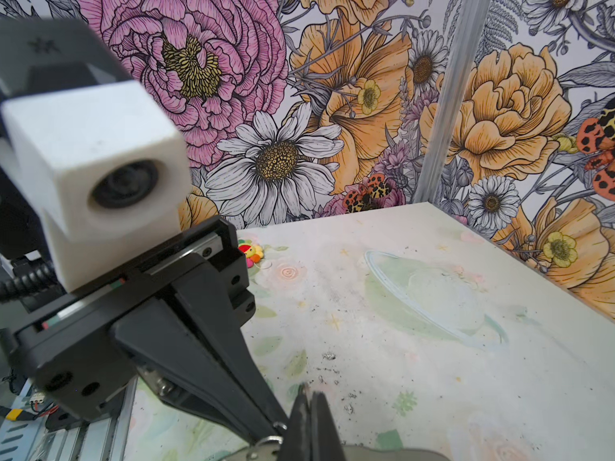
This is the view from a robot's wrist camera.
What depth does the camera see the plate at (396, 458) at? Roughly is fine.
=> 28 centimetres
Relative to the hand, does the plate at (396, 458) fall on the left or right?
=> right
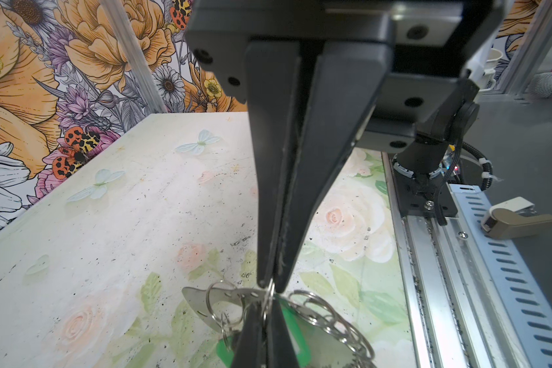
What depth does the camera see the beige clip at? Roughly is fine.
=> 27 centimetres
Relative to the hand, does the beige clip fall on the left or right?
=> right
